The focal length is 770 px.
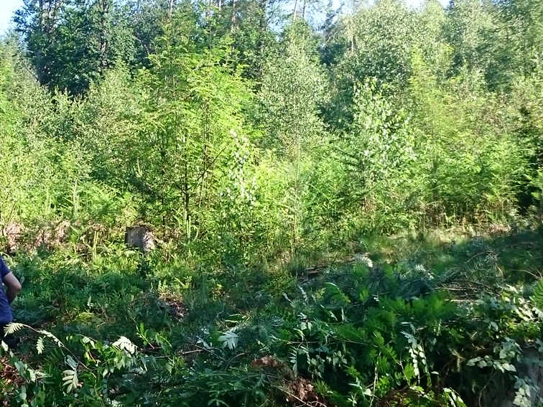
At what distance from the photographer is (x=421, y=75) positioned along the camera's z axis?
56.8 ft

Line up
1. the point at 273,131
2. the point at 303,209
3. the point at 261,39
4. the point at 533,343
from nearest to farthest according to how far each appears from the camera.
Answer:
1. the point at 533,343
2. the point at 303,209
3. the point at 273,131
4. the point at 261,39

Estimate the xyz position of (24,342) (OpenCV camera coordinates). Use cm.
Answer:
(-210, 119, 632)

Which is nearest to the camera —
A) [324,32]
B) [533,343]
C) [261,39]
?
[533,343]

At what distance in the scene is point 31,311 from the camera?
7901 mm

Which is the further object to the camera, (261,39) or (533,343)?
(261,39)

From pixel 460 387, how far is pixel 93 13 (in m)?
37.9

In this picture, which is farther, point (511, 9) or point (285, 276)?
point (511, 9)

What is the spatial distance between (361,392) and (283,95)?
2094 cm

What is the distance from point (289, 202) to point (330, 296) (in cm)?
578

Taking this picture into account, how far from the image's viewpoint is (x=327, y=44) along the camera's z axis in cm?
4424

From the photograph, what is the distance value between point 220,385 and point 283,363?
1.16ft

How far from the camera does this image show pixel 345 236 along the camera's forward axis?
36.3ft

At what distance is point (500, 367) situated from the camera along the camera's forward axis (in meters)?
4.14

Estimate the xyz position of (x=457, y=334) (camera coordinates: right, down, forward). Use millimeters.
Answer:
(962, 689, 4212)

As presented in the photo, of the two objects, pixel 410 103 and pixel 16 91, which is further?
pixel 16 91

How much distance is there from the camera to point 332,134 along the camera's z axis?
66.9 feet

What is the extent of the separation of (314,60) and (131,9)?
16.7 meters

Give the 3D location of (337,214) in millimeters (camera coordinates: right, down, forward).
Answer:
(973, 162, 11844)

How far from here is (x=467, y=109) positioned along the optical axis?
1636 centimetres

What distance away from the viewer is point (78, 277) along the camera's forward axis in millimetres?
9512

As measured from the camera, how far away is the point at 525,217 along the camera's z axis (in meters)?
11.9

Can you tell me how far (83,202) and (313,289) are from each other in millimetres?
6052
